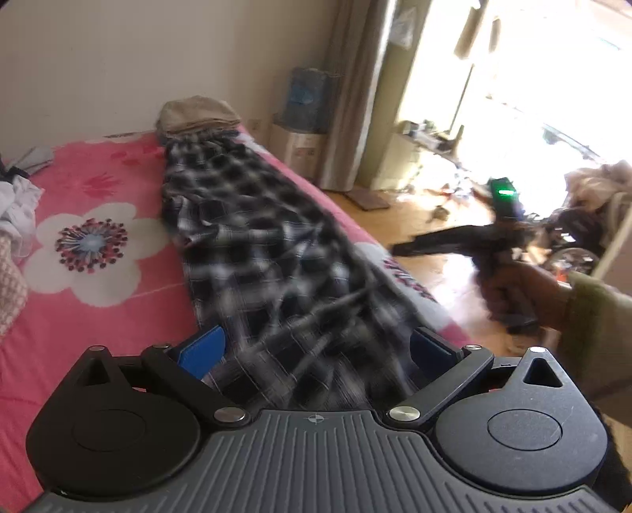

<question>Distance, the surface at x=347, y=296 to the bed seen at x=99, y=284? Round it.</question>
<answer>34 cm</answer>
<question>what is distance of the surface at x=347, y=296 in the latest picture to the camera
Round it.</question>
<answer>37 cm</answer>
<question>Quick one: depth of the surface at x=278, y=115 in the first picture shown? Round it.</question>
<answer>176 cm</answer>
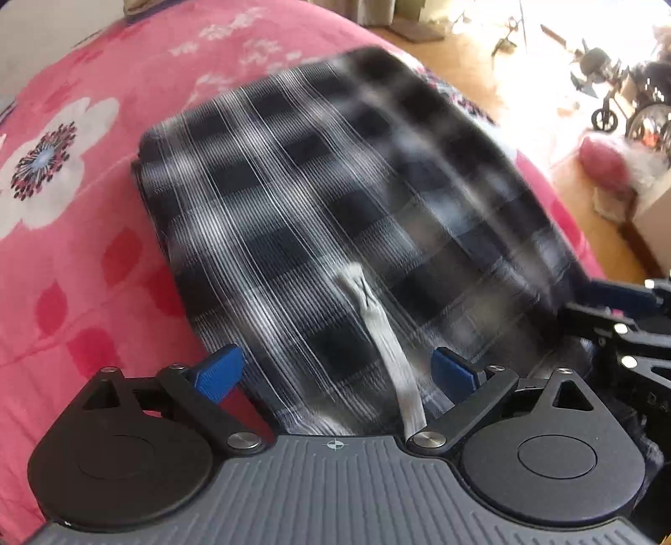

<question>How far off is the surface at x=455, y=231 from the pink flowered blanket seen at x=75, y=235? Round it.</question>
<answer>32 cm</answer>
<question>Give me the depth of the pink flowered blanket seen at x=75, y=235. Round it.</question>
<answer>21 cm</answer>
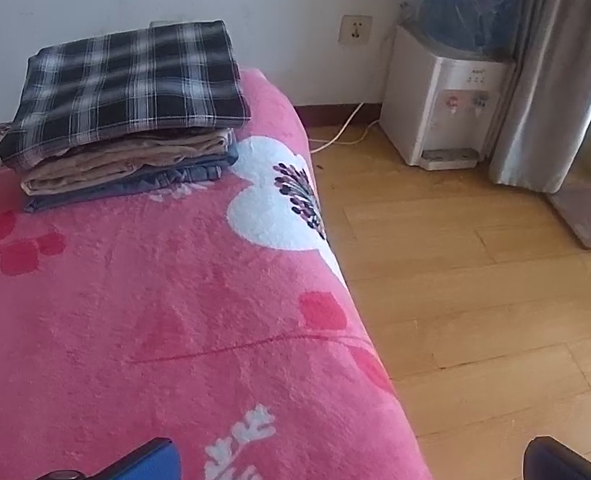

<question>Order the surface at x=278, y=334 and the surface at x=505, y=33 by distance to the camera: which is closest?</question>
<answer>the surface at x=278, y=334</answer>
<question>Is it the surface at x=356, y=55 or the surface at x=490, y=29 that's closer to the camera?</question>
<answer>the surface at x=490, y=29</answer>
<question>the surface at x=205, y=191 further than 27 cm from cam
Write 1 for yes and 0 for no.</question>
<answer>1</answer>
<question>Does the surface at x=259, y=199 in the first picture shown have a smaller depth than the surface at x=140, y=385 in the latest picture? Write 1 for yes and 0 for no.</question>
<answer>0</answer>
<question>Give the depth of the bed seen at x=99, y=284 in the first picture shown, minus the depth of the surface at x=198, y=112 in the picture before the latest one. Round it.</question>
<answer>9 cm</answer>
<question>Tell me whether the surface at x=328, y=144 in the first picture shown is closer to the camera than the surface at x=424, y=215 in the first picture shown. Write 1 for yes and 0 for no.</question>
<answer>1</answer>
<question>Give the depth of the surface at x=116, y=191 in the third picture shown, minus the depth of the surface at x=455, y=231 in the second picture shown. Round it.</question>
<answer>37 cm</answer>
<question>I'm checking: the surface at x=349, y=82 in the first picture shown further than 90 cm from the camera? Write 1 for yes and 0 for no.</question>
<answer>1</answer>
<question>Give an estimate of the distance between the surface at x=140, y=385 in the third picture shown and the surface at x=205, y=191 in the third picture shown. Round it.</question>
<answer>24 cm</answer>
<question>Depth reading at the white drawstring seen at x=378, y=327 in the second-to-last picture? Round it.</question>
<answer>18 cm</answer>
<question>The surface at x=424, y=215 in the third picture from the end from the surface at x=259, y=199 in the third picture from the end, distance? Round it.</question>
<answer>177 cm</answer>
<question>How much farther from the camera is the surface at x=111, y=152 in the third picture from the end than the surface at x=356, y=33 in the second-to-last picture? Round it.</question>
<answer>33 cm</answer>
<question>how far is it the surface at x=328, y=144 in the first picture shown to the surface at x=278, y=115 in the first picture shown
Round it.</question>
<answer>39 cm</answer>
